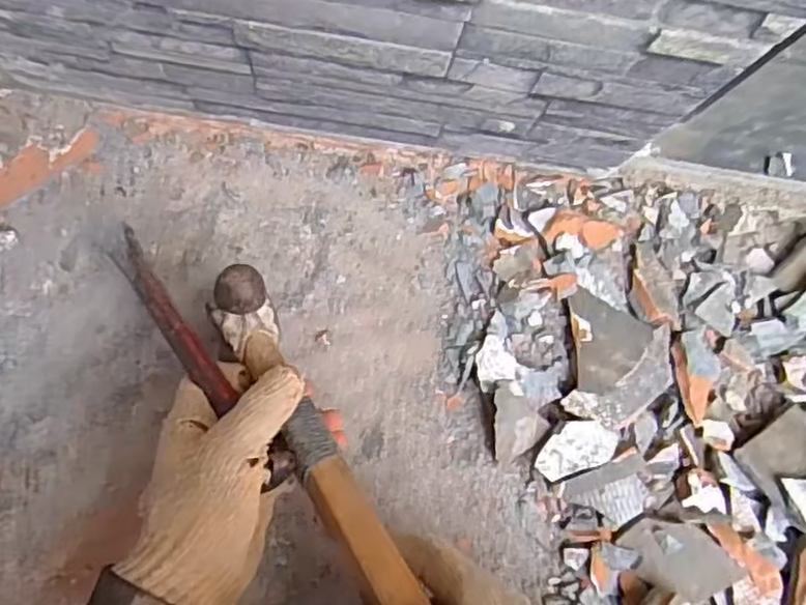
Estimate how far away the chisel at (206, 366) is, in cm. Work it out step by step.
Edge pixels: (123, 231), (288, 477)
Actual size ~ 16.7 cm
Apparent size = sqrt((288 - 123)**2 + (477 - 231)**2) = 296 px
Focal length ~ 720 px
Depth = focal length * actual size / apparent size = 720 * 16.7 / 296 = 40.6 cm
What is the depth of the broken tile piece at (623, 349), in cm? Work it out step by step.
Edge pixels: (580, 287), (616, 430)
Actual size ~ 10.0 cm
Apparent size = sqrt((616 - 580)**2 + (430 - 287)**2) = 147 px
Depth = focal length * actual size / apparent size = 720 * 10.0 / 147 = 49.0 cm
